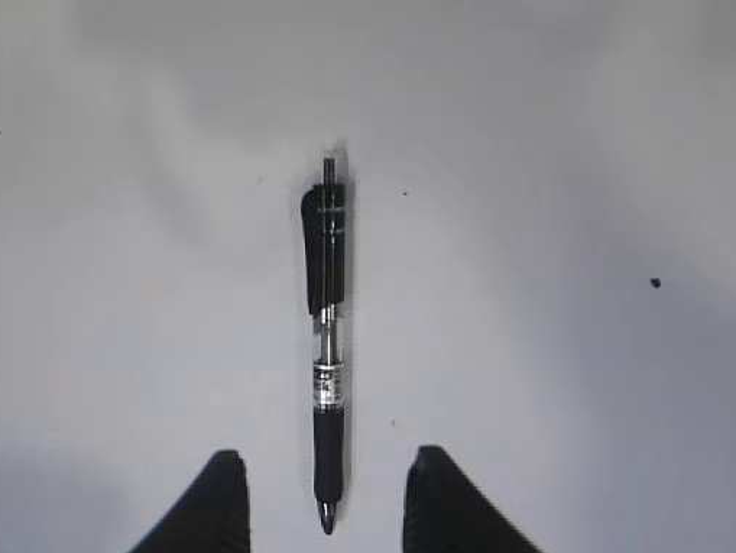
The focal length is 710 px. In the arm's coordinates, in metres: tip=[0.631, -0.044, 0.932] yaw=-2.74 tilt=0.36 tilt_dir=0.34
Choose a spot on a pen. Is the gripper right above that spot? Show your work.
Pen: pixel (323, 203)
Spot straight below the gripper: (458, 243)
Gap right in the picture ≈ -0.046 m
Gap up in the picture ≈ 0.011 m
Picture right, in the arm's axes = (cos(yaw), sin(yaw)) = (cos(-2.74), sin(-2.74)) = (-0.920, -0.391)
Picture up, in the arm's axes = (-sin(yaw), cos(yaw)) = (0.391, -0.920)
Move = gap right * picture right + gap up * picture up = -0.046 * (-0.920, -0.391) + 0.011 * (0.391, -0.920) = (0.047, 0.008) m
New position = tip + move = (0.631, -0.044) + (0.047, 0.008) = (0.678, -0.036) m
Distance to move = sqrt(0.047^2 + 0.008^2) = 0.048 m
Lined up (within 0.02 m)? 0.048 >= 0.02, so no
